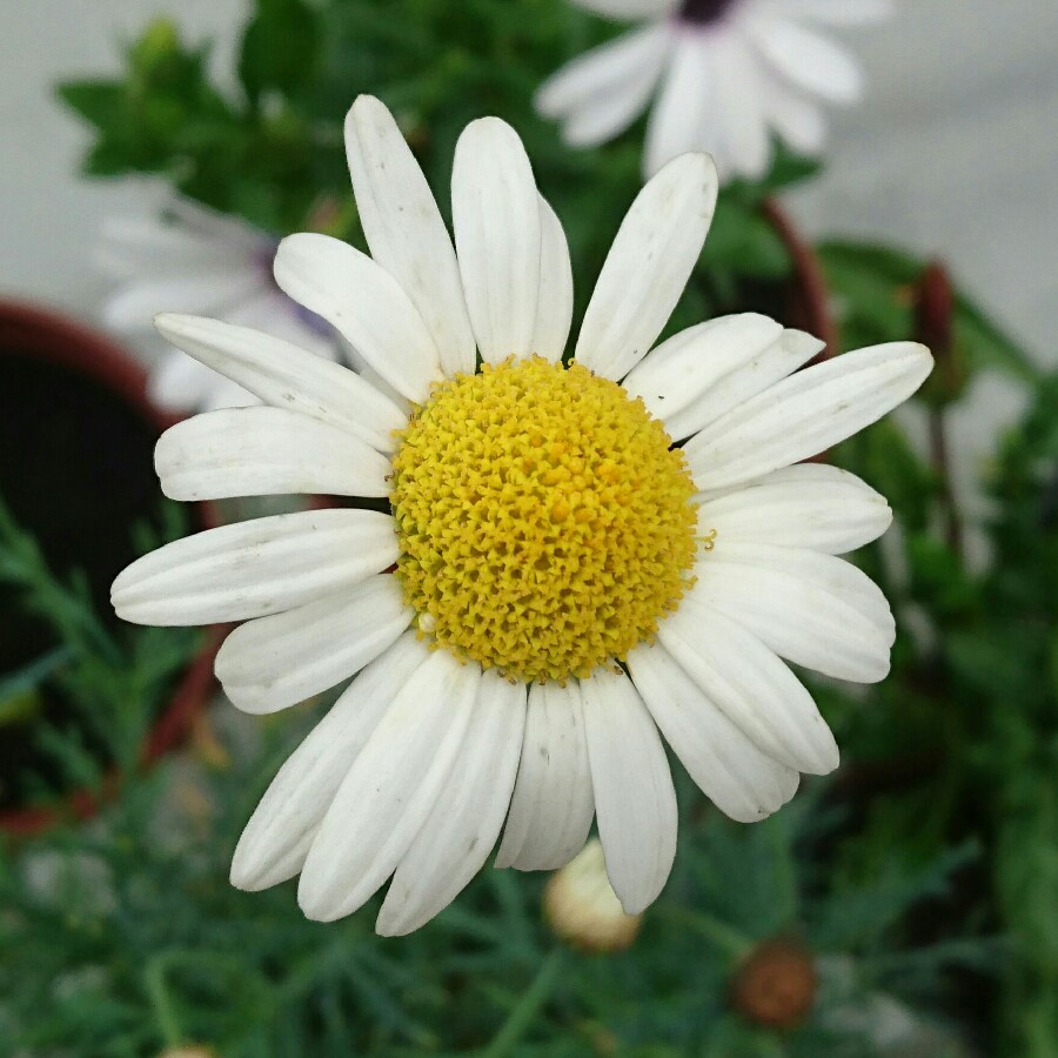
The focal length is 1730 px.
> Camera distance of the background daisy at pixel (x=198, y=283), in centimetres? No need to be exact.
14
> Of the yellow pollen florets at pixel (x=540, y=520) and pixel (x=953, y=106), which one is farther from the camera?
pixel (x=953, y=106)
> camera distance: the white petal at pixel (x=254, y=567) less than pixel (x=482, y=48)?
Yes.
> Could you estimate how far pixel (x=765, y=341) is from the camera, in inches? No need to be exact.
4
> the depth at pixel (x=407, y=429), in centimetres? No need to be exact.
10
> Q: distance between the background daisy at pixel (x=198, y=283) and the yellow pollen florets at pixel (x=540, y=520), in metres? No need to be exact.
0.06
